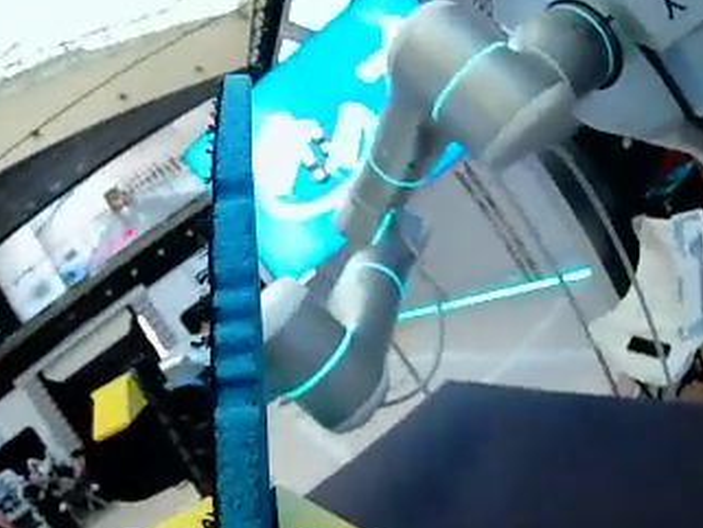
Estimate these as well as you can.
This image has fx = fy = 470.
estimated 3D distance, the spot at <1, 154> to the spot at <301, 465> (meters) ... 5.00
depth at the spot at <82, 358> (meters) ... 6.31
the spot at <42, 97>–the spot at <82, 358> distance (meters) ... 4.10
distance camera to the spot at <152, 250> (meters) ... 6.63
the spot at <110, 42> behind the spot at <408, 469> (depth) (meters) ... 3.76
camera-to-spot at <1, 154> distance (meters) ... 4.37
the spot at <301, 465> distance to camera (meters) ... 3.73
the spot at <42, 97> distance from viewpoint (meters) ... 4.53
